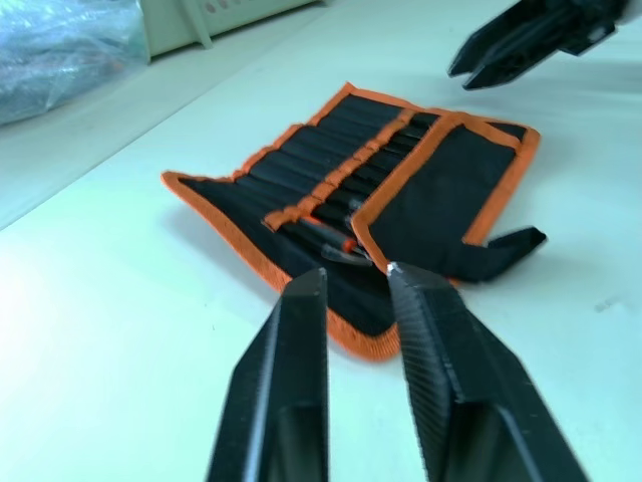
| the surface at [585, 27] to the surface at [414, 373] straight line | 278 millimeters. |
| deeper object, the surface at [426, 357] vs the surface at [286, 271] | The surface at [286, 271]. |
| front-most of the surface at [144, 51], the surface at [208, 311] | The surface at [208, 311]. |
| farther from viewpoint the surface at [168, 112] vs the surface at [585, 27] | The surface at [168, 112]. |
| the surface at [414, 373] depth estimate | 75 millimeters. |
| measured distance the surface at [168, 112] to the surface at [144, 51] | 113 millimeters. |
